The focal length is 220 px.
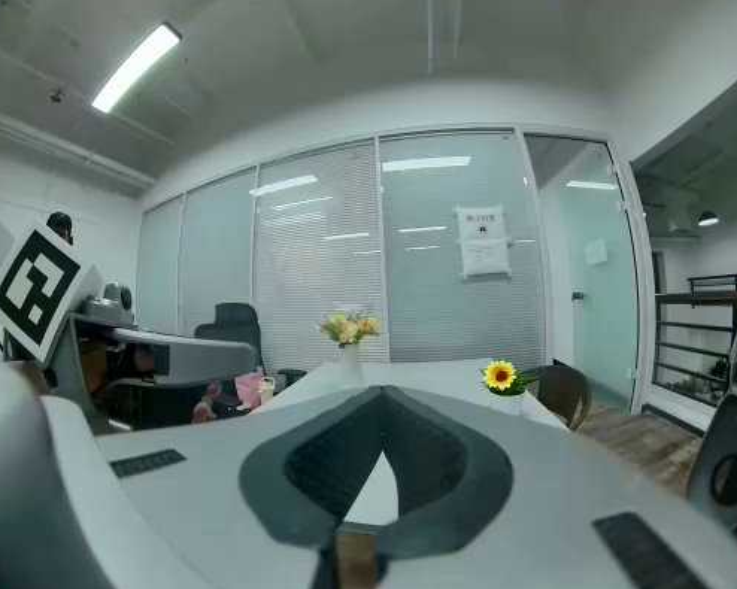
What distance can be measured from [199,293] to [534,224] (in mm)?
2848

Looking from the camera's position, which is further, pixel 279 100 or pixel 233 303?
pixel 279 100

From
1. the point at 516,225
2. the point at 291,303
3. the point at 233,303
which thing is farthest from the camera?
the point at 291,303

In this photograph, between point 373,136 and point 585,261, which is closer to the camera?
point 373,136

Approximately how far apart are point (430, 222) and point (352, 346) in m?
1.028

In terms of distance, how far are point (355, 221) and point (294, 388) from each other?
1116 millimetres

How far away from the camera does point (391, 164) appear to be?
4.804 feet

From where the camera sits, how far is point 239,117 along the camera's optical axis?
177.6 cm

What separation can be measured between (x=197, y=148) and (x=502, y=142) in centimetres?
307.0

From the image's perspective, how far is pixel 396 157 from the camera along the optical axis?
1456 millimetres

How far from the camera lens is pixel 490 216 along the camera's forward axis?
4.334ft

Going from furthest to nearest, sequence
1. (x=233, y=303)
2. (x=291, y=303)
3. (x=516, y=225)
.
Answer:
(x=291, y=303), (x=233, y=303), (x=516, y=225)

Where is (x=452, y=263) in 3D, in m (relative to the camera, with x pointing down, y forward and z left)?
(-0.201, 1.391, -0.550)

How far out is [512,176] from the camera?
4.194 feet

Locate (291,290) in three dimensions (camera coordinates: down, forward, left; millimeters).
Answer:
(-29, 1637, 571)

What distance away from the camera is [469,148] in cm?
133.9

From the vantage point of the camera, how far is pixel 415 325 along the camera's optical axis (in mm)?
1451

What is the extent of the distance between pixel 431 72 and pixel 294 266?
202.4 cm

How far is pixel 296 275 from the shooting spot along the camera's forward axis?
5.347 ft

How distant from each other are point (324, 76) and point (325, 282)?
1.950 meters

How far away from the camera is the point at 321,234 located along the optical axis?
1.585 metres

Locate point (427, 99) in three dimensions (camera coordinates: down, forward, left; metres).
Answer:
(-1.566, 1.384, -0.450)
